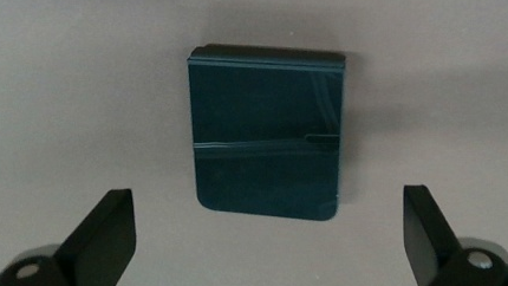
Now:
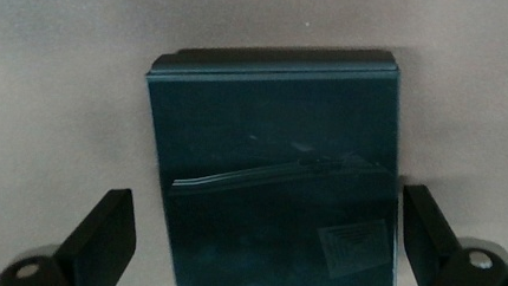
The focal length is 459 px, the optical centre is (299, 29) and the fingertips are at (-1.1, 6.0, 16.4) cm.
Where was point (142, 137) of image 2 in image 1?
[180, 98]
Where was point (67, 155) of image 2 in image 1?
[129, 108]
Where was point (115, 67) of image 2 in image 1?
[165, 52]
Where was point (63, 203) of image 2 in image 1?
[123, 139]
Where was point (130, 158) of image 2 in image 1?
[170, 113]
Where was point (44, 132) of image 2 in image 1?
[115, 91]
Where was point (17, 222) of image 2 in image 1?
[91, 151]
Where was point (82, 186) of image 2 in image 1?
[136, 129]
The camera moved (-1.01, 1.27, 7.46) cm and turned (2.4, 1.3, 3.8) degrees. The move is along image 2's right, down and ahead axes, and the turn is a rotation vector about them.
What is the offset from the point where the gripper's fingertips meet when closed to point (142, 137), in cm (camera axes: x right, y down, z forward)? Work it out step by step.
In image 1: (180, 98)
Lens distortion: small
With the camera's turn undone = (180, 98) rotated by (-2.4, -1.3, -3.8) degrees = (173, 126)
Disparity in x = 173 - 142 = 31 px
Pixels from centre = 173 - 299 = -126 px
Depth = (focal length * move right - pixels from centre * move ahead) / disparity = (459 * (-1.01) - (-126) * 7.46) / 31 = (-463.59 - (-939.96)) / 31 = 476.37 / 31 = 15.4 cm
Right of the camera = (x - centre x) * depth / focal length = (142 - 299) * 15.4 / 459 = -5.3 cm
Down from the camera = (y - centre y) * depth / focal length = (137 - 29) * 15.4 / 459 = 3.6 cm
Offset = (right, down, depth) - fingertips = (-5.3, 3.6, 15.4) - (-1.1, 6.0, 16.4) = (-4.2, -2.4, -1.0) cm
Would the fingertips close on that exact spot? no
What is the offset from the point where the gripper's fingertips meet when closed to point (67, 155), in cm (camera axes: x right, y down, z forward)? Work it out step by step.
In image 1: (129, 108)
Lens distortion: small
With the camera's turn undone = (129, 108) rotated by (-2.4, -1.3, -3.8) degrees = (122, 140)
Disparity in x = 122 - 67 = 55 px
Pixels from centre = 122 - 299 = -177 px
Depth = (focal length * move right - pixels from centre * move ahead) / disparity = (459 * (-1.01) - (-177) * 7.46) / 55 = (-463.59 - (-1320.42)) / 55 = 856.83 / 55 = 15.6 cm
Right of the camera = (x - centre x) * depth / focal length = (67 - 299) * 15.6 / 459 = -7.9 cm
Down from the camera = (y - centre y) * depth / focal length = (155 - 29) * 15.6 / 459 = 4.3 cm
Offset = (right, down, depth) - fingertips = (-7.9, 4.3, 15.6) - (-1.1, 6.0, 16.4) = (-6.8, -1.7, -0.8) cm
Would the fingertips close on that exact spot? no
